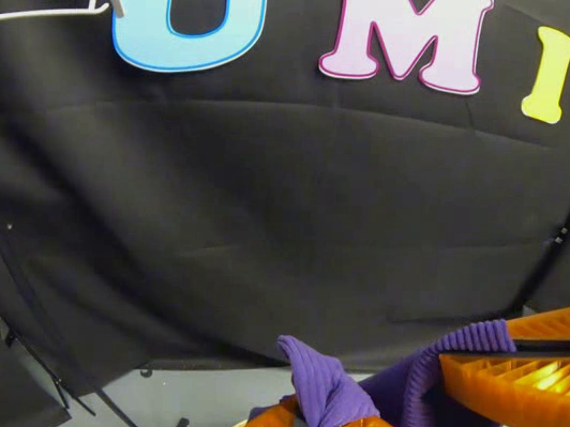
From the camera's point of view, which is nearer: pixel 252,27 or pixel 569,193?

Pixel 252,27.

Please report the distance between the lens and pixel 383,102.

It's roughly 0.558m from the lens.

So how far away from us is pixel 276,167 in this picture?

It's about 0.602m away.

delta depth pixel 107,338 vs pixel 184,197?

0.163m.

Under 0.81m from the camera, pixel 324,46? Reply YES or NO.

YES

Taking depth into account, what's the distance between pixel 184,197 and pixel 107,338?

0.529m or so.

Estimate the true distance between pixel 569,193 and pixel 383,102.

Roughly 0.595m.

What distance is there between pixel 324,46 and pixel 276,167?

Straight line: 0.256m.

